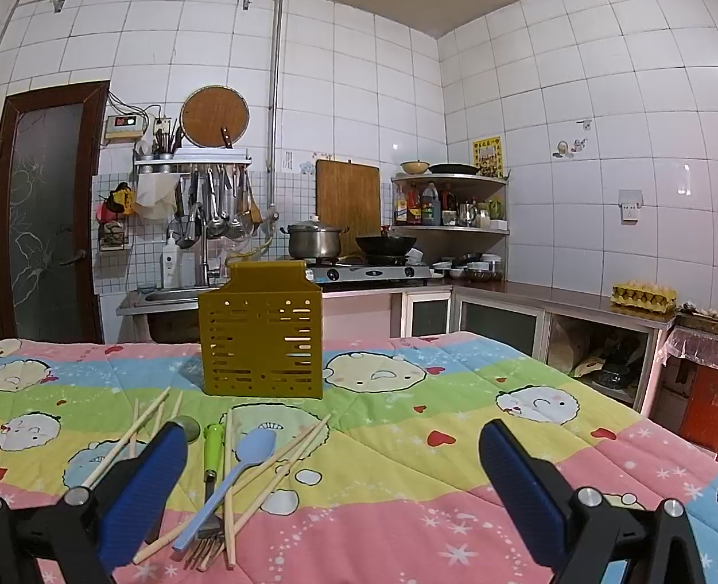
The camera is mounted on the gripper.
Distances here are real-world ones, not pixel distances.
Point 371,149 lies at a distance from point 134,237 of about 1.48 m.
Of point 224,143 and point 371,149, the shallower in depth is point 224,143.
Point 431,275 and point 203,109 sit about 1.47 m from each other.
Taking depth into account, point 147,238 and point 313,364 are 1.50 m apart.
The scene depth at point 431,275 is 1.80 m.
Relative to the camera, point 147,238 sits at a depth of 1.50 m.
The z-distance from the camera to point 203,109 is 1.53 m.
